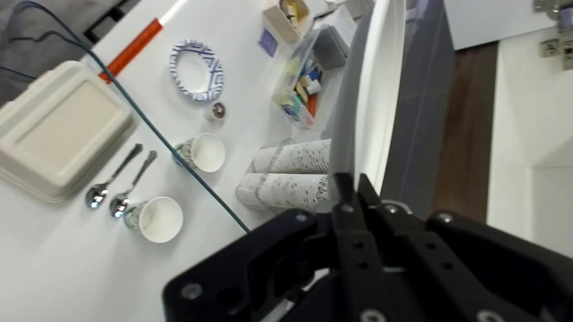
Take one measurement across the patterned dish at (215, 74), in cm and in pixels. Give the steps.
Physical size ~ 16.0 cm
Edges: (181, 41), (212, 101)
Size in the image = sqrt((212 - 181)**2 + (101 - 41)**2) = 68 px
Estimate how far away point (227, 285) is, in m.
0.088
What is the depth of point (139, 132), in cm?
72.8
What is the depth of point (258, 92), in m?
1.025
